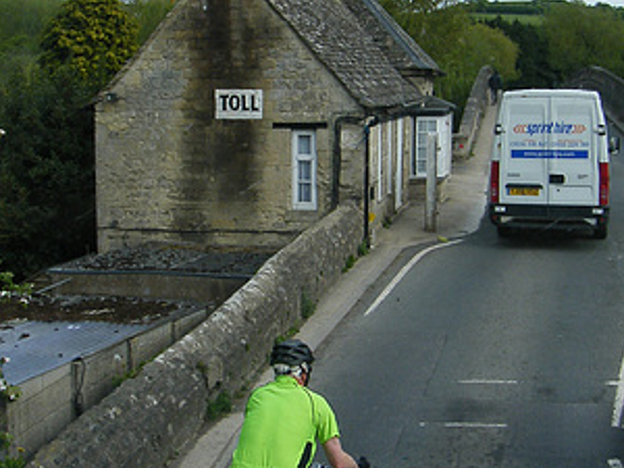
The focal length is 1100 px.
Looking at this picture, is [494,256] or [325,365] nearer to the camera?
[325,365]

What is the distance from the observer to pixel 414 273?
2114cm

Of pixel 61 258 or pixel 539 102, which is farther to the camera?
pixel 61 258

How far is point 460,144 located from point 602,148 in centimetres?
2243

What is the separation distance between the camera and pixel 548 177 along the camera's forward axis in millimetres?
23524

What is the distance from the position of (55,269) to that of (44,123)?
27.7 feet

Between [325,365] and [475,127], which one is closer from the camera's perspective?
[325,365]

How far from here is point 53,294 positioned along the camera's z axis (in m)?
19.8

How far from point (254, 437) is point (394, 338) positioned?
972 cm

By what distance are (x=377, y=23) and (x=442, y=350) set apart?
2545 centimetres

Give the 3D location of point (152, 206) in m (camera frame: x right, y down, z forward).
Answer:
(-3.67, -0.63, 25.48)

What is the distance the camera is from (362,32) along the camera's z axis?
33.5 metres

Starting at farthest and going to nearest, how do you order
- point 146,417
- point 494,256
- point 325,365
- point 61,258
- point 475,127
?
point 475,127 > point 61,258 > point 494,256 > point 325,365 > point 146,417

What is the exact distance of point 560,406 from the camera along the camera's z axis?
12606 mm

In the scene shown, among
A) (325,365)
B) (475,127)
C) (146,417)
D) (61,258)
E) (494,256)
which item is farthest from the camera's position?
(475,127)

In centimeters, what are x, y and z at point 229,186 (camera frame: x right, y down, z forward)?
(-185, -108, 2488)

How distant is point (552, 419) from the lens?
12.1 meters

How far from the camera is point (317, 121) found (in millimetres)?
24248

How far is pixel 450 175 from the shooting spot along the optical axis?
128 ft

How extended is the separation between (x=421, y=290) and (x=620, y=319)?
12.3 ft

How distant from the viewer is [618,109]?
6464 centimetres

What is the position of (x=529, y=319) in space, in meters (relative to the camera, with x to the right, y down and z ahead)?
(3.42, 1.34, 17.21)

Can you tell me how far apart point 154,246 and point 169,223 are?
0.63 m
